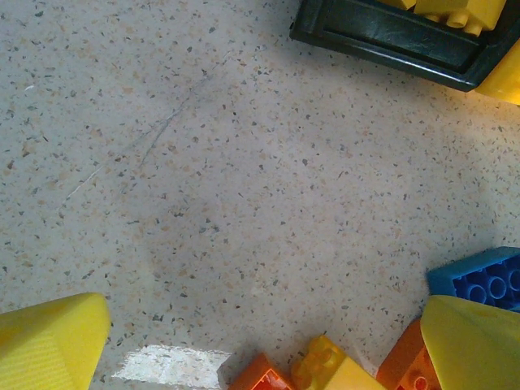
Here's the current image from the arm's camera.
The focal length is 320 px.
Taking the yellow lego at 324,366 as reference, the blue lego at 480,280 appears on the right side in the photo.
Going from the orange lego at 410,369 to the yellow lego at 324,366 in camera left/right, up/down and forward/back terms: 5.3 cm left, 1.1 cm up and 1.7 cm back.
For the blue lego at 480,280 versus the yellow lego at 324,366 in the camera frame, the vertical direction is up.
